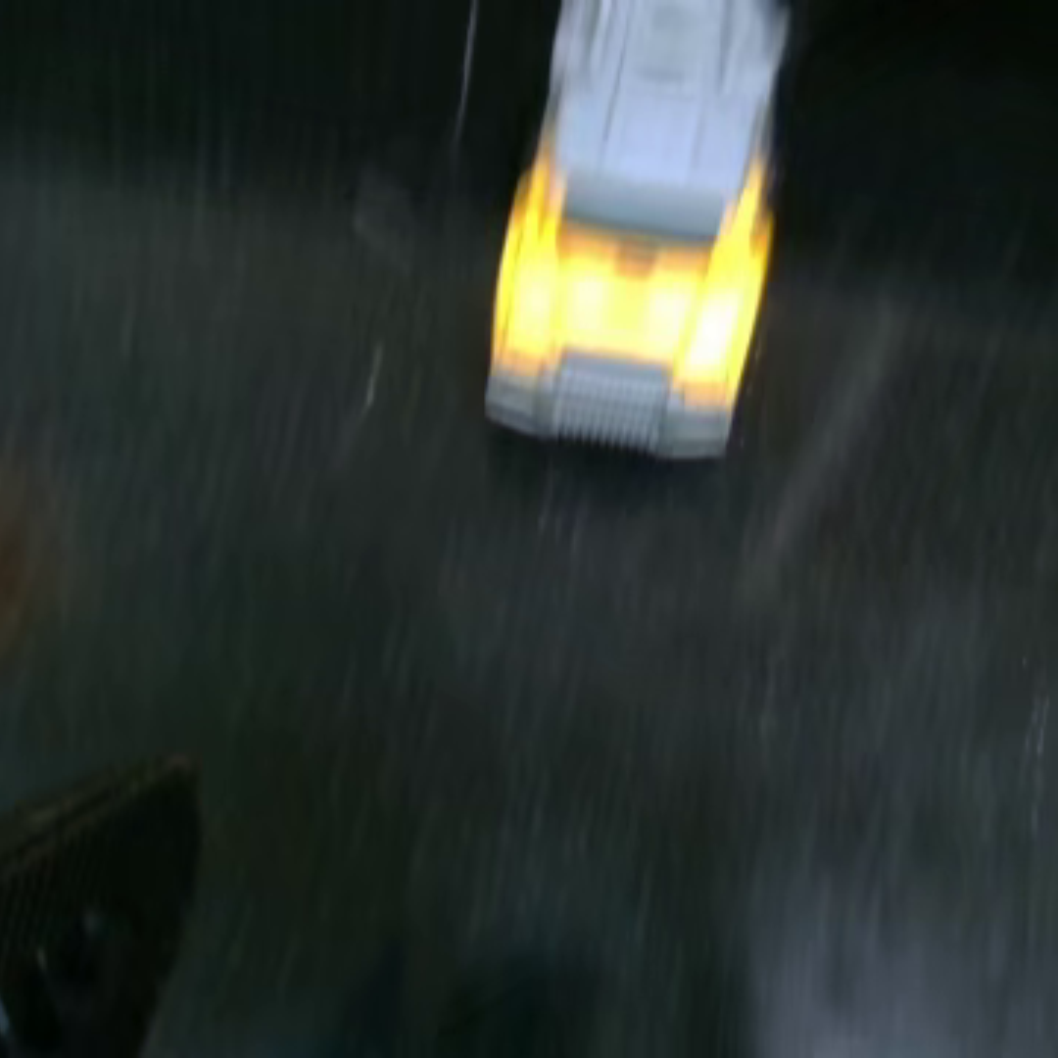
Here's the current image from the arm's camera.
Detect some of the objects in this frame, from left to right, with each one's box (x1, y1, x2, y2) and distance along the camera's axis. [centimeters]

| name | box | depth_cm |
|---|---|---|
| yellow toy car | [485, 0, 782, 458] | 19.2 |
| yellow object | [494, 150, 770, 406] | 19.9 |

